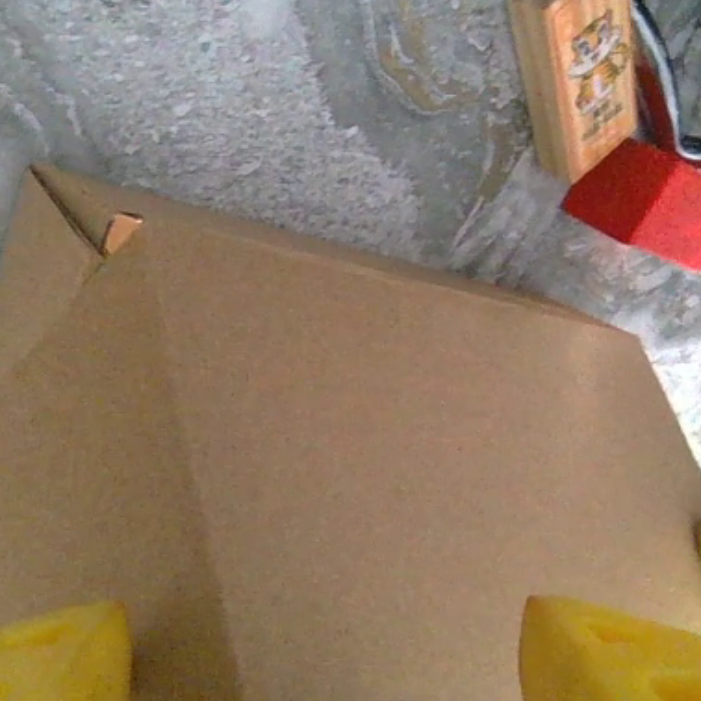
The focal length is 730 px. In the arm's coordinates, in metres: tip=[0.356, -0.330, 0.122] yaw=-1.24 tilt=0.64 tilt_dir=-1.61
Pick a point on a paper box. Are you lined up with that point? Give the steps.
Paper box: at (323, 421)
Going straight down, the gripper lands at: (299, 607)
Offset right in the picture ≈ 0.021 m
Offset up in the picture ≈ 0.003 m
Picture right, in the arm's axes = (cos(yaw), sin(yaw)) = (cos(-1.24), sin(-1.24)) = (0.325, -0.946)
Picture up, in the arm's axes = (-sin(yaw), cos(yaw)) = (0.946, 0.325)
Move = offset right · picture right + offset up · picture up = 0.021 · (0.325, -0.946) + 0.003 · (0.946, 0.325) = (0.010, -0.019) m
Target = tip + move = (0.356, -0.330) + (0.010, -0.019) = (0.366, -0.349) m
Length of the move = √(0.010² + (-0.019)²) = 0.021 m
Lined up (within 0.02 m)? 0.021 ≥ 0.02, so no
